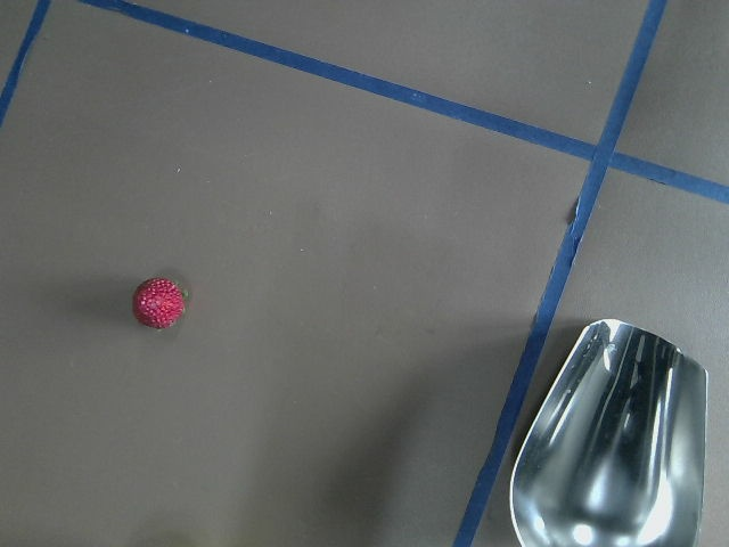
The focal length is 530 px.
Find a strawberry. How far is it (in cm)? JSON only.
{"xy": [157, 302], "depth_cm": 32.4}
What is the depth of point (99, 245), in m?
0.357
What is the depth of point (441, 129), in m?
0.335
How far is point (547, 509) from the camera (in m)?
0.292
